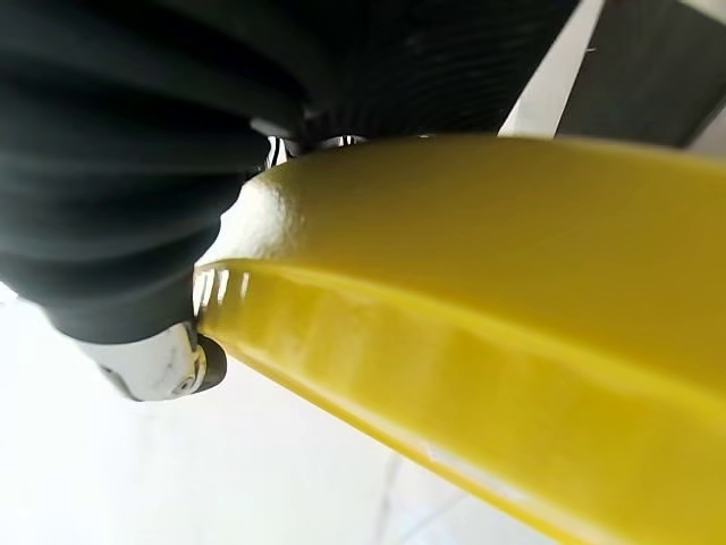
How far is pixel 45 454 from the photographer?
0.718m

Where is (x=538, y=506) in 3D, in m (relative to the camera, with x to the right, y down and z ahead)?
(0.032, 0.036, 0.061)

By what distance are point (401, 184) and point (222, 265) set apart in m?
0.052

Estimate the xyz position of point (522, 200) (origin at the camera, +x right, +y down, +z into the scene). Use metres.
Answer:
(0.029, -0.015, 0.061)

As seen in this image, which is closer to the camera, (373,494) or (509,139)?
(509,139)

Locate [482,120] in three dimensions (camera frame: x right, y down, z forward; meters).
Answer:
(0.029, -0.036, 0.076)

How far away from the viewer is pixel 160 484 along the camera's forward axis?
642mm

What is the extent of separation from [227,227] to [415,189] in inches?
2.02

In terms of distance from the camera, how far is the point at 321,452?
0.584 m

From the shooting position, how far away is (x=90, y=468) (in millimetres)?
685

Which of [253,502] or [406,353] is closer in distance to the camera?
[406,353]

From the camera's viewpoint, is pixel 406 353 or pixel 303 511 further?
pixel 303 511

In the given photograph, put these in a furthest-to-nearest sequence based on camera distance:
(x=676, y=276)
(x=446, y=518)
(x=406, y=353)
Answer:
1. (x=446, y=518)
2. (x=406, y=353)
3. (x=676, y=276)

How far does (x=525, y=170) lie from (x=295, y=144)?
55 millimetres

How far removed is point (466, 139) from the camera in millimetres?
70

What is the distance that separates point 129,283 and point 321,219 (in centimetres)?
4.0

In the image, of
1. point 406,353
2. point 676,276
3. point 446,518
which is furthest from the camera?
point 446,518

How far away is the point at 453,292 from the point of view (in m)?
0.060

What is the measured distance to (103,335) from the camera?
7.6 cm

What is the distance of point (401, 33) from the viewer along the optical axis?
0.193 ft

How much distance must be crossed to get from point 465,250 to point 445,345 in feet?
0.058

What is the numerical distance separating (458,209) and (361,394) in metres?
0.043

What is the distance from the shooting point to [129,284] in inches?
2.61
